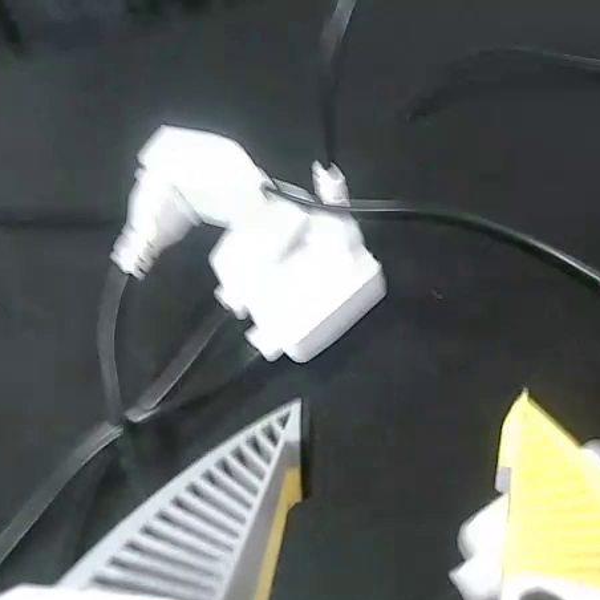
**Should the operator aim the camera further right or left to frame the white plug in the middle?**
Left

**Splitting the picture with one vertical line so the white socket block at <292, 272> and the white plug land on different sides, which side gets the white socket block at <292, 272>: left or right?**
Right

